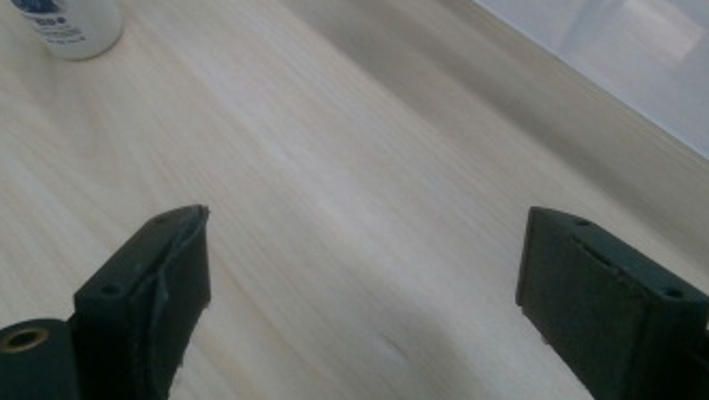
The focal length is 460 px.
1. The point at column 658, row 164 is how far from the camera?
[A] 6.5 in
[B] 11.9 in
[A]
2. The point at column 188, row 392 is how far from the camera?
[A] 5.0 in
[B] 3.1 in
[C] 1.9 in
[D] 1.1 in
[A]
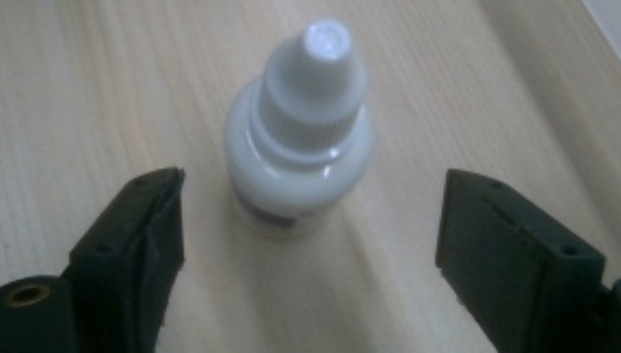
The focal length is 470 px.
3. The point at column 141, row 299 is how far from the camera?
[A] 2.8 in
[B] 0.8 in
[C] 5.3 in
[D] 1.4 in
[A]
4. The point at column 544, row 27 is how far from the camera?
[A] 3.1 in
[B] 6.7 in
[B]
